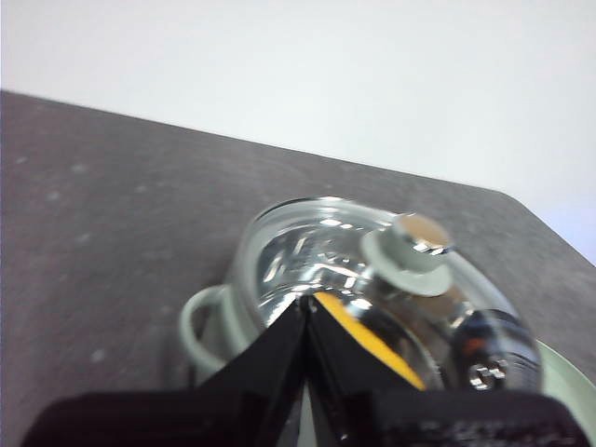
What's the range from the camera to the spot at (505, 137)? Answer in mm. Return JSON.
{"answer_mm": 989}
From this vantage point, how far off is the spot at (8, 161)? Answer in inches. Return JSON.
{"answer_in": 20.1}
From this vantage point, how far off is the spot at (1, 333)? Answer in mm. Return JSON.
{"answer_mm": 336}
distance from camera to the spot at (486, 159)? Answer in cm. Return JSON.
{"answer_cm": 101.8}
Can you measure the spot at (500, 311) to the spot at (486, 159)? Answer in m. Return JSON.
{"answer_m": 0.740}
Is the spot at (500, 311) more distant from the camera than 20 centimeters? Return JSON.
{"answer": true}
